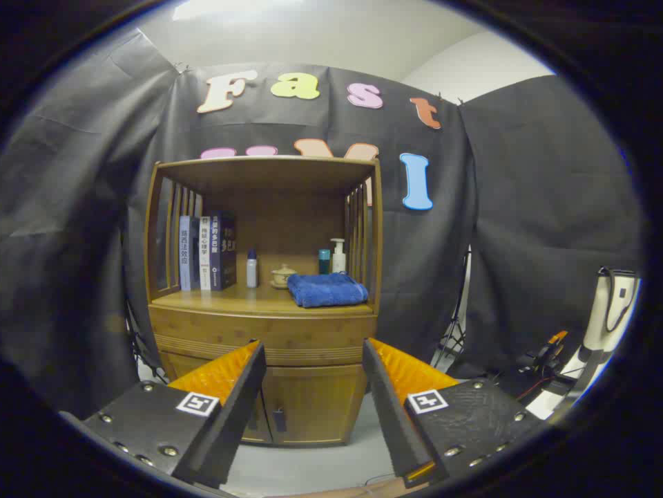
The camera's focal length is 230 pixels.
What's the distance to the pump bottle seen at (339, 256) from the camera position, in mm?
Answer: 737mm
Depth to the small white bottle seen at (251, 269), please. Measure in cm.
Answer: 68.5cm
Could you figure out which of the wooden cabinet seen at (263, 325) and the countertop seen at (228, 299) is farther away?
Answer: the countertop
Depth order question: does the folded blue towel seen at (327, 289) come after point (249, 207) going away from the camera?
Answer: nope
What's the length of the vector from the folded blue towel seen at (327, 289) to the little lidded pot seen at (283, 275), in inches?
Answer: 8.7in
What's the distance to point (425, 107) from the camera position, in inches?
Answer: 37.8in
